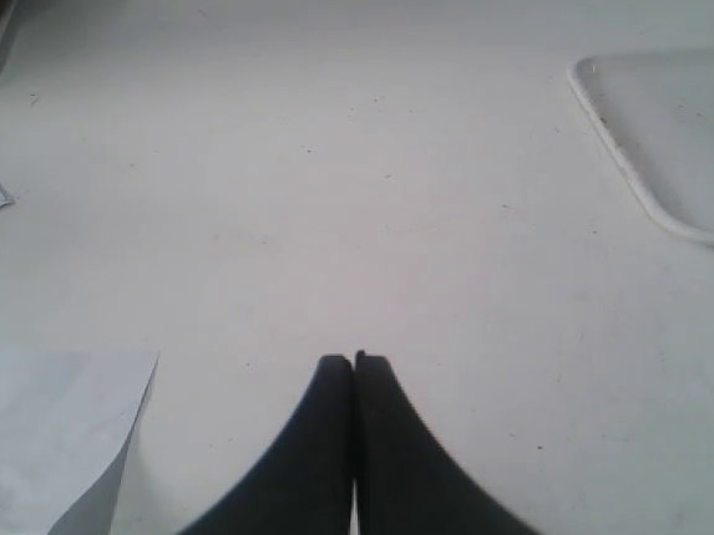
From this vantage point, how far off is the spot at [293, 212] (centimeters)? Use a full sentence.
The distance between the lens and the spot at [293, 212] is 35.1 centimeters.

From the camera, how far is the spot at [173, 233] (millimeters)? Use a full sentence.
In camera coordinates, the spot at [173, 233] has a depth of 341 millimeters.

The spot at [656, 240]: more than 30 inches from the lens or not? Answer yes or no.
no

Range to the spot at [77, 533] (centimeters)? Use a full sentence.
The spot at [77, 533] appears at a camera distance of 22.8 centimeters.

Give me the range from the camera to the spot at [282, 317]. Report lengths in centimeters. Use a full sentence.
The spot at [282, 317] sits 29.7 centimeters from the camera.

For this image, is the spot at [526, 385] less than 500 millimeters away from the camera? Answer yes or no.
yes

